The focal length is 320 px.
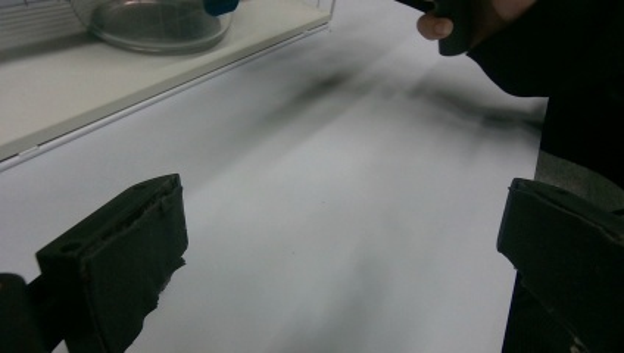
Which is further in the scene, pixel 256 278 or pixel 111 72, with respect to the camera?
pixel 111 72

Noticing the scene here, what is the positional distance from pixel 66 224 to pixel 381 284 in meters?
0.167

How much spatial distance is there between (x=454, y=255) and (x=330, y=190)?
86 mm

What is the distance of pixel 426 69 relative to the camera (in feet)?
1.215

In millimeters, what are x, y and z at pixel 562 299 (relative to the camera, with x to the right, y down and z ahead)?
(55, 27, 69)

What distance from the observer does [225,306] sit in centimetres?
15.0

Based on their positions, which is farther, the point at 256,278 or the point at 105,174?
the point at 105,174

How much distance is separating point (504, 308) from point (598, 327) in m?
0.132

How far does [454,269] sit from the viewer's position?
0.615ft

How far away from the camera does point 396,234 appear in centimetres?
19.8

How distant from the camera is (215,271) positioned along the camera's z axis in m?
0.161

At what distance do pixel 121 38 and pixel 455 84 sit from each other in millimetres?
332

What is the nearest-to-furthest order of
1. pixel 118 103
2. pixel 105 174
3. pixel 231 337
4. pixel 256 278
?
1. pixel 231 337
2. pixel 256 278
3. pixel 105 174
4. pixel 118 103

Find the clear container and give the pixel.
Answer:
[158, 22]

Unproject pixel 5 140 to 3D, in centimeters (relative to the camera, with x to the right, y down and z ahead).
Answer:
(-16.9, -2.0, 17.4)

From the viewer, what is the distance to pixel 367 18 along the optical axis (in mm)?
451

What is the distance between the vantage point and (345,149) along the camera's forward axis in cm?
24.5

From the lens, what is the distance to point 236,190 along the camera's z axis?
198 millimetres
